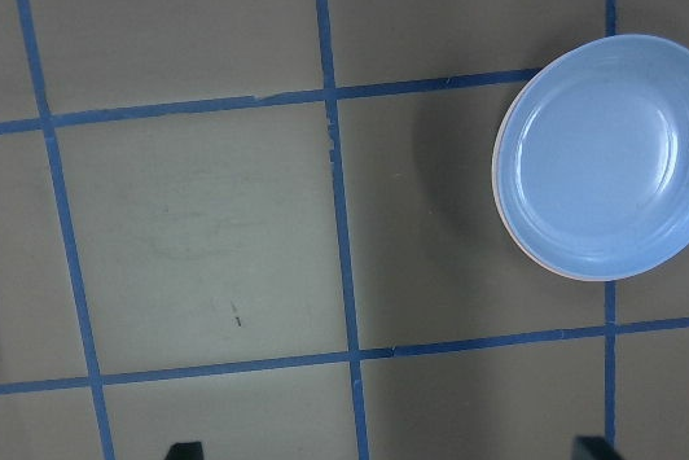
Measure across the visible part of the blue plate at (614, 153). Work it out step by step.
True size ≈ 20.1 cm
Edges: (563, 55), (665, 259)
Apparent size = √((665 - 563)² + (259 - 55)²) = 228 px
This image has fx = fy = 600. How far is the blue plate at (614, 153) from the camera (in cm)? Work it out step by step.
Depth = focal length × true size / apparent size = 600 × 20.1 / 228 = 52.9 cm
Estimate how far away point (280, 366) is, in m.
0.56
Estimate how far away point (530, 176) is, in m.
0.52
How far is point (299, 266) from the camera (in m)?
0.54
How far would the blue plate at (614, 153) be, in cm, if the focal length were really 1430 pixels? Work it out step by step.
Depth = focal length × true size / apparent size = 1430 × 20.1 / 228 = 126.1 cm
